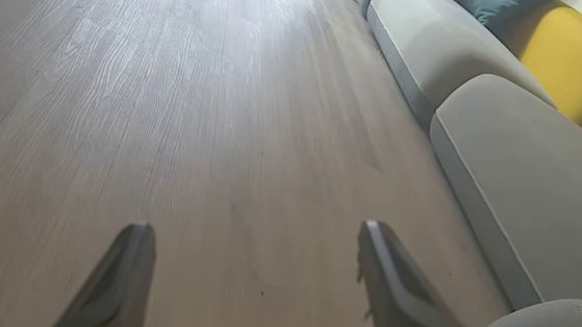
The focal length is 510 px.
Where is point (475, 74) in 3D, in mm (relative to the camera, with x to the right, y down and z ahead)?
(640, -312, 1807)

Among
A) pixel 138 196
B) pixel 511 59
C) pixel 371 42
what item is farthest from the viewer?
pixel 371 42

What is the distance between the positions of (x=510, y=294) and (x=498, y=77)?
0.738 meters

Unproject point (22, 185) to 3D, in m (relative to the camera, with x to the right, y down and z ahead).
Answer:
(-0.383, 0.032, 0.705)

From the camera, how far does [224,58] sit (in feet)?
4.621

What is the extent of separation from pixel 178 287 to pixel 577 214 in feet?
3.031

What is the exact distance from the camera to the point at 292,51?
1.749 meters

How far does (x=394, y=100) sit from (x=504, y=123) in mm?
556

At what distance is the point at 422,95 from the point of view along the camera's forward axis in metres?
1.882

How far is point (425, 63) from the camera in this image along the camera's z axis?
1950mm

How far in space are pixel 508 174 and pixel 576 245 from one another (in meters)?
0.298

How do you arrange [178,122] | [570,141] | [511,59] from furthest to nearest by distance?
[511,59] > [570,141] > [178,122]

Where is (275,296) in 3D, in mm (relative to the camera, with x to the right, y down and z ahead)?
(-27, 221, 842)

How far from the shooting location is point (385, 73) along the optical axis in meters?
2.202

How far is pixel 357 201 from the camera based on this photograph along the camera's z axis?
1.241 m

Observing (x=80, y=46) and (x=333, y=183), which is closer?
(x=80, y=46)

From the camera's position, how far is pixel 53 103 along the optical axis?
2.846 ft

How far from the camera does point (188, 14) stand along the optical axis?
1503mm

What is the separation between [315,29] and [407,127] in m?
0.581

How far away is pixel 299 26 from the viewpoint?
2.023 meters

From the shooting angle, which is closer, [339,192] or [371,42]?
[339,192]

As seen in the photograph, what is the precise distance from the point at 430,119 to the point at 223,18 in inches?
32.60

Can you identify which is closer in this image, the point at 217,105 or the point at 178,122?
the point at 178,122
